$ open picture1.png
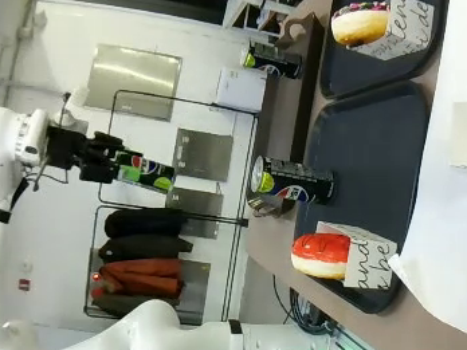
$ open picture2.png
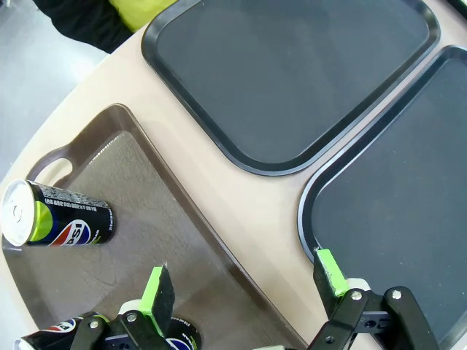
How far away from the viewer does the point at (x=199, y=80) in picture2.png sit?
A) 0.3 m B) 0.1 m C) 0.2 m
A
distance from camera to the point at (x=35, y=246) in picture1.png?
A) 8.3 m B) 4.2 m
B
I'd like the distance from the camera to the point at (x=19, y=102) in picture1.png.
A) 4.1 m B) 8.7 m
A
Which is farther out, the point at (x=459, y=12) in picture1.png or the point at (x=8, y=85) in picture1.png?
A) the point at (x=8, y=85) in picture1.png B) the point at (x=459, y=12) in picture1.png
A
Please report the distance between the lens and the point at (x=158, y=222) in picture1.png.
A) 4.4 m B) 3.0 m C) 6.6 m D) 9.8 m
A
